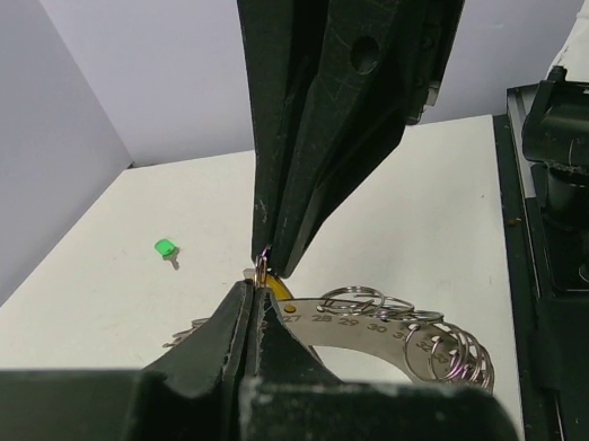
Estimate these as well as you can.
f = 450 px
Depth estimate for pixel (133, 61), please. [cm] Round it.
Approx. 81 cm.
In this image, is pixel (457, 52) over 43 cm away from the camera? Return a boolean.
True
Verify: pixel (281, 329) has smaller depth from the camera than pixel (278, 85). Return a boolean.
True
